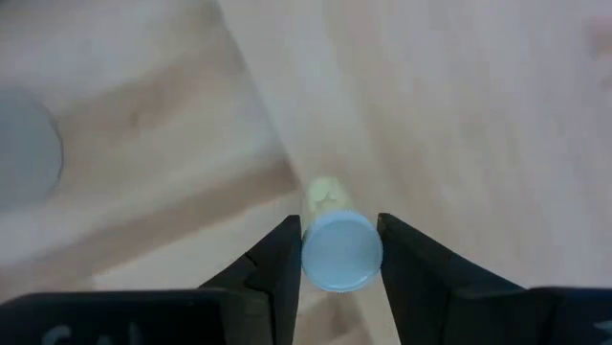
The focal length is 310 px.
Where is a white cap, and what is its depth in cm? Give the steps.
Location: (342, 244)
Opposite edges: (342, 210), (342, 291)
Span in pixels = 291 - 210 = 81 px
Actual span ≈ 2.6 cm
Depth = focal length × actual span / span in pixels = 310 × 2.6 / 81 = 10.0 cm
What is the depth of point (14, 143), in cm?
24.5
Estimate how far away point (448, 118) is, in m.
0.194
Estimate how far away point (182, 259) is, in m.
0.258
